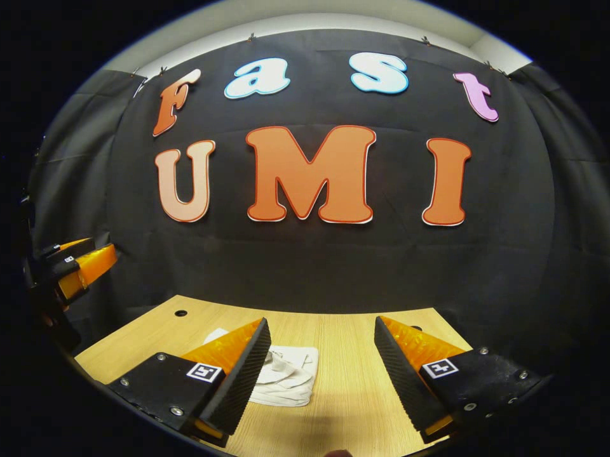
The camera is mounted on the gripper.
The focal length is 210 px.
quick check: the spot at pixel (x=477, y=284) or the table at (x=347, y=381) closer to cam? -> the table at (x=347, y=381)
